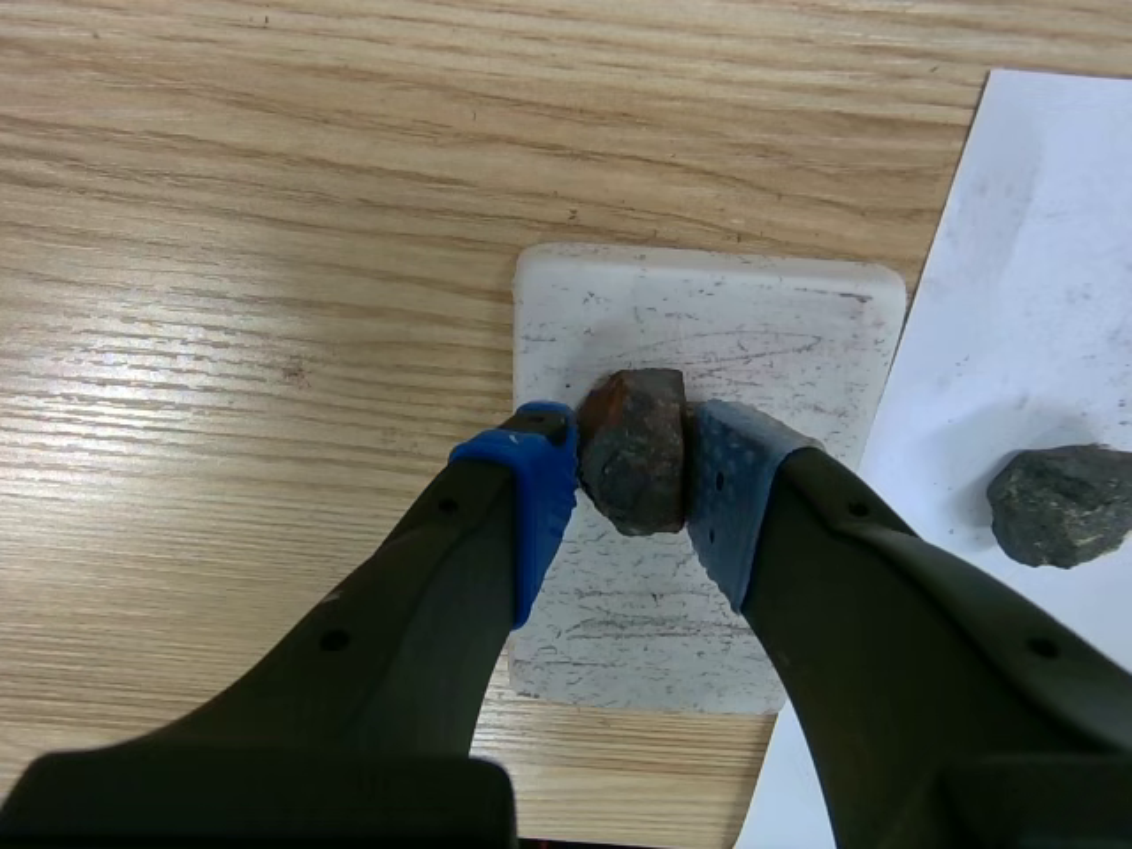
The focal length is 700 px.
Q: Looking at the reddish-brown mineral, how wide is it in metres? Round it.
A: Approx. 0.02 meters.
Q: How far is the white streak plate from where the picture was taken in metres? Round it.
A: Approx. 0.14 meters.
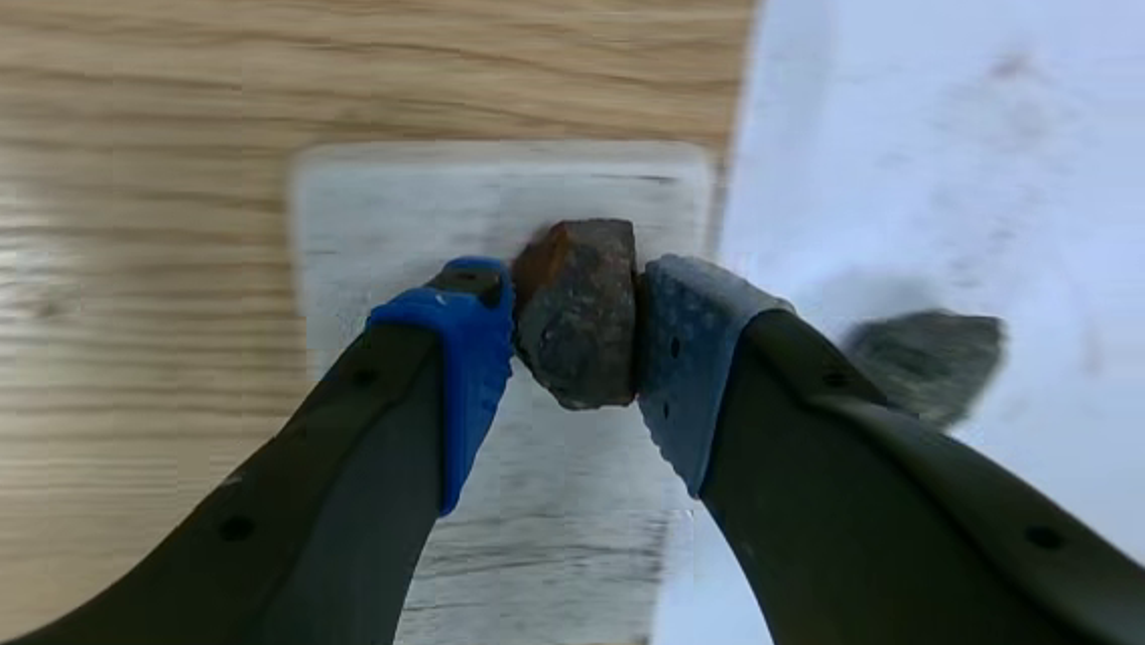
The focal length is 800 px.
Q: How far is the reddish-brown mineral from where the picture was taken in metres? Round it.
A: Approx. 0.13 meters.
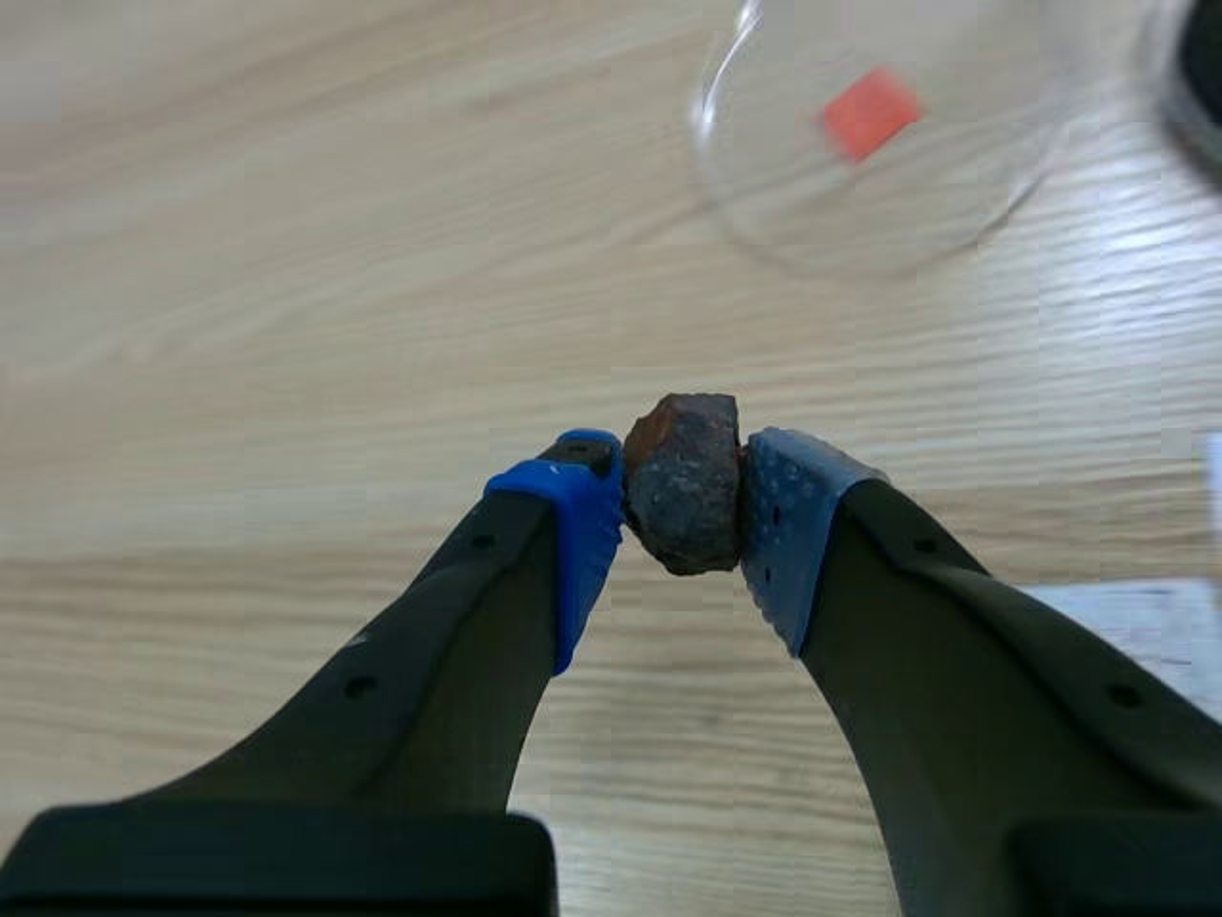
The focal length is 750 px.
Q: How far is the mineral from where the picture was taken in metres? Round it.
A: Approx. 0.13 meters.
